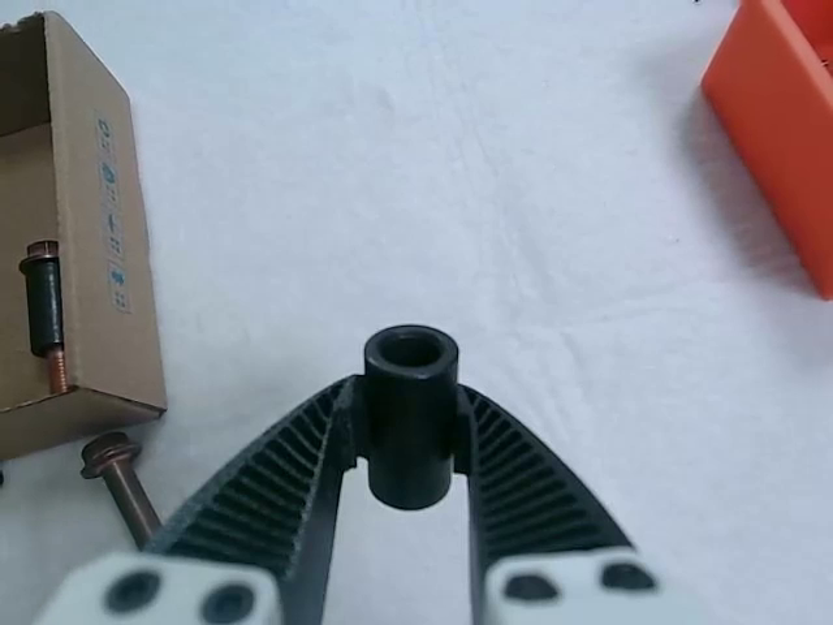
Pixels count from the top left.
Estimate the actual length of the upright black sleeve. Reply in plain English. around 0.043 metres
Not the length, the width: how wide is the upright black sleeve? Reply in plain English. About 0.020 metres across.
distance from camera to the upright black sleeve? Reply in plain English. That's 0.122 metres.
